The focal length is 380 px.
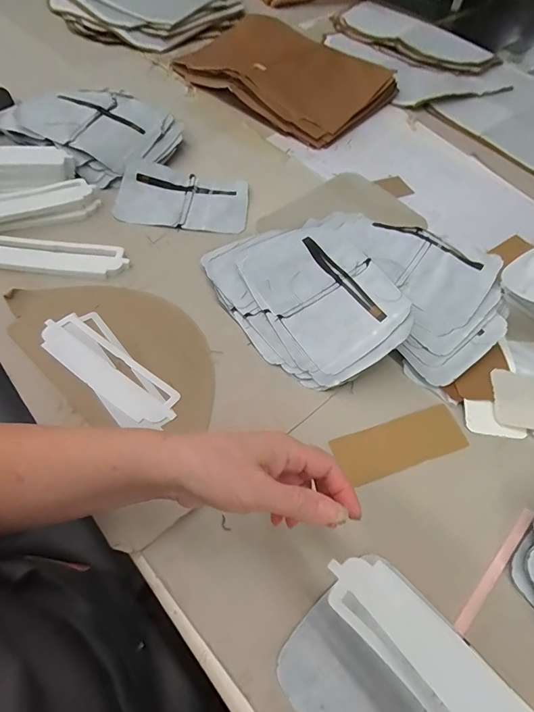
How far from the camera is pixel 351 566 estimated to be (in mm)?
258

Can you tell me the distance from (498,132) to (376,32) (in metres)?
0.47

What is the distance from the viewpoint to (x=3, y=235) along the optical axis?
0.52 metres

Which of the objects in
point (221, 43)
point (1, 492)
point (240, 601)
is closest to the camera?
point (1, 492)

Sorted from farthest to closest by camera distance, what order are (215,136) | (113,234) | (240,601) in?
(215,136) > (113,234) > (240,601)

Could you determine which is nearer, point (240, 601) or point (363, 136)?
point (240, 601)

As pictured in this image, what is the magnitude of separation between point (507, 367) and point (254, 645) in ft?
1.31

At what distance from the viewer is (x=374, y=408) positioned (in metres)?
0.43

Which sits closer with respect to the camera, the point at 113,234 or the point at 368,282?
the point at 368,282

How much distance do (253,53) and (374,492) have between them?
0.92 m

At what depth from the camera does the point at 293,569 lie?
335 millimetres

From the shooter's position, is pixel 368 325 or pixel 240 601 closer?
pixel 240 601

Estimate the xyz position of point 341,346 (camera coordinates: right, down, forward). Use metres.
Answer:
(0.084, -0.011, 0.432)

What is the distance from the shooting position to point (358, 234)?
505 mm

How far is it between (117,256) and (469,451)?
1.594ft

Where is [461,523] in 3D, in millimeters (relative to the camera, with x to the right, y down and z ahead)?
(189, 163, 372)

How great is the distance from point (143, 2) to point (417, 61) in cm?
65.8

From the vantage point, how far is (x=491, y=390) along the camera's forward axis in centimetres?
43.7

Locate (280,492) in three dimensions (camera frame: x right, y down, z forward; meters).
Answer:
(0.009, 0.089, 0.251)

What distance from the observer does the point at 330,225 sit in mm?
542

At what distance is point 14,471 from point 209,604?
0.615 ft

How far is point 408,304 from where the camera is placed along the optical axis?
42.2 centimetres

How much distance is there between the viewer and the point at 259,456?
0.852 ft
